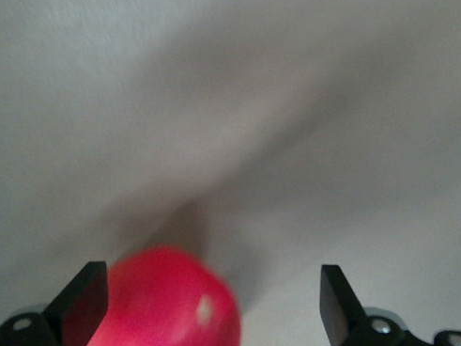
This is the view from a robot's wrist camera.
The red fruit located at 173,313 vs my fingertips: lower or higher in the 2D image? lower
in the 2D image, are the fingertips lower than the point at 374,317 no
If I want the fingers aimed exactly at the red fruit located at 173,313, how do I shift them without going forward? left 20 millimeters, down 18 millimeters
